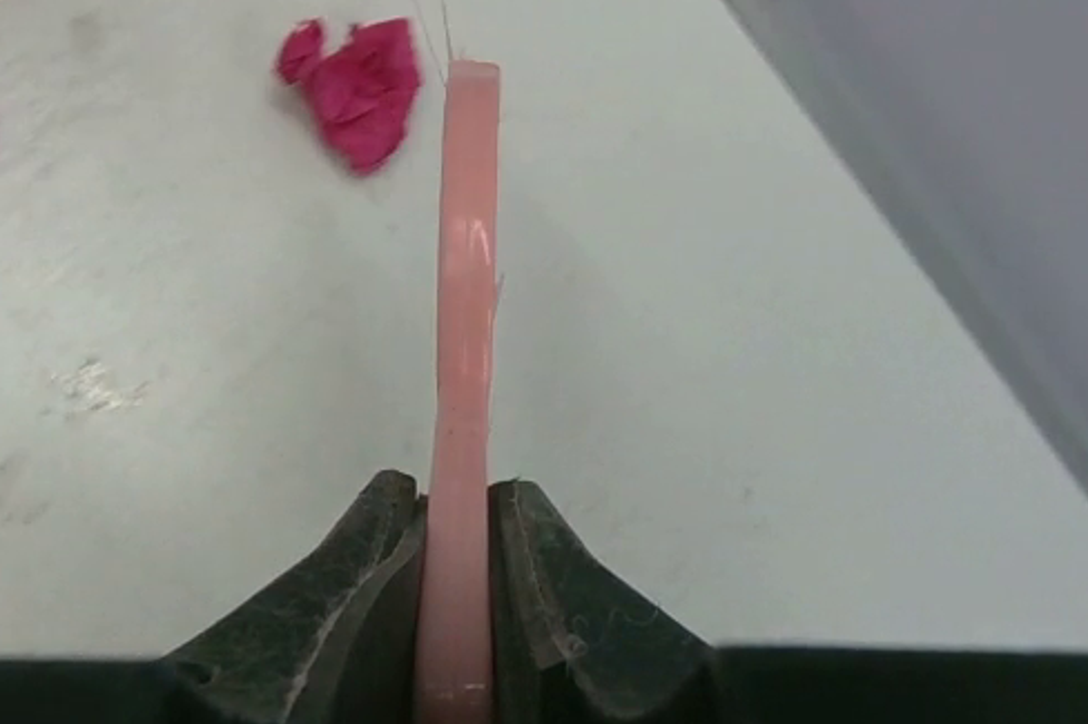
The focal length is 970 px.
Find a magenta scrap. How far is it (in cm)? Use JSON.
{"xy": [355, 87], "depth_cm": 39.1}
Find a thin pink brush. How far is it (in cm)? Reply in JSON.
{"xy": [462, 281], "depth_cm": 15.7}
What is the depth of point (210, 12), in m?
0.393
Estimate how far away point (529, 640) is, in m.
0.080
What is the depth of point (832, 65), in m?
0.501
